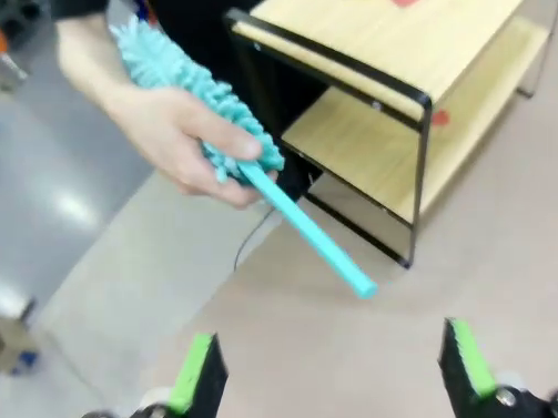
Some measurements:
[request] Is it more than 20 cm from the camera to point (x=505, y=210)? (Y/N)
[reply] Y
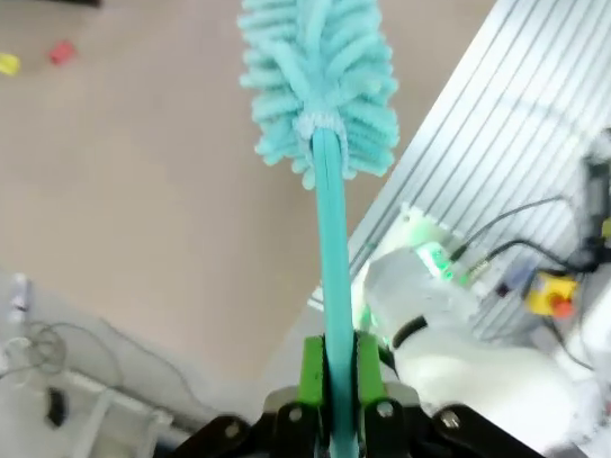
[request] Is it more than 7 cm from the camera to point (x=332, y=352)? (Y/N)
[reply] Y
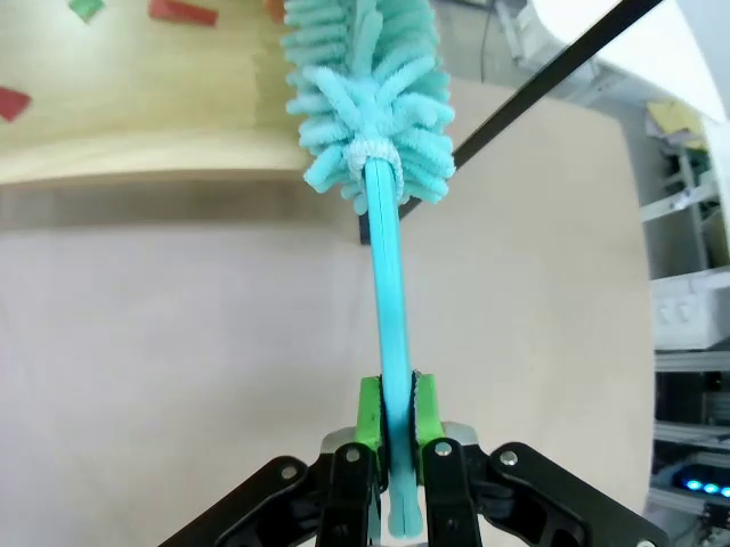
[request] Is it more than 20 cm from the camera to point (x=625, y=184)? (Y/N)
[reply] Y
